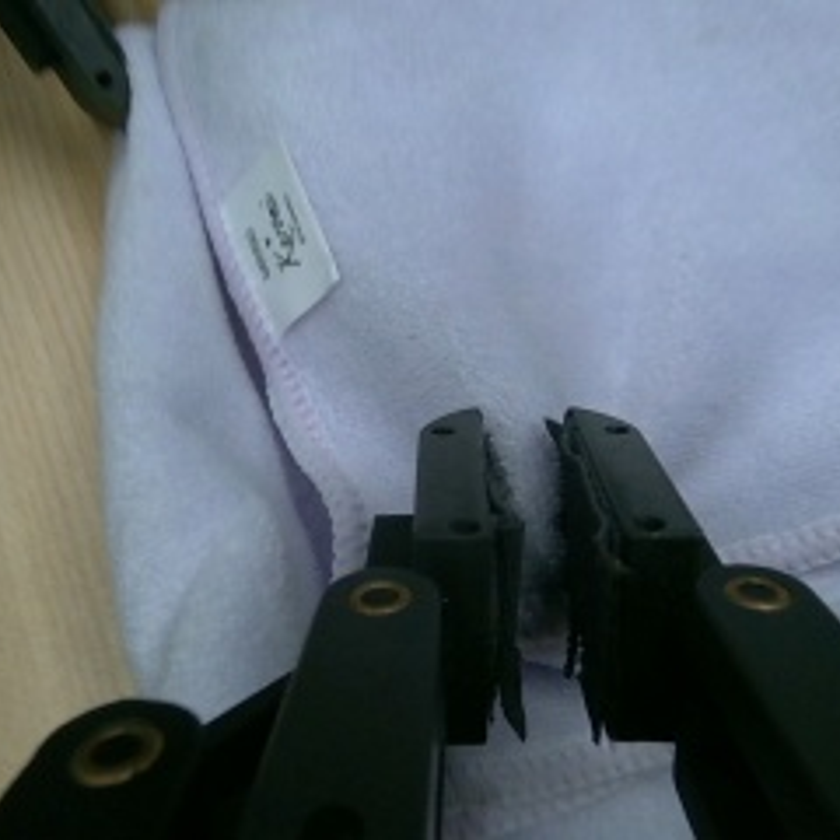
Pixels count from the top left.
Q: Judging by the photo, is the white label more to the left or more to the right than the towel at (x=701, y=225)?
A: left
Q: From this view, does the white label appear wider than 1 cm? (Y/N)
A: Y
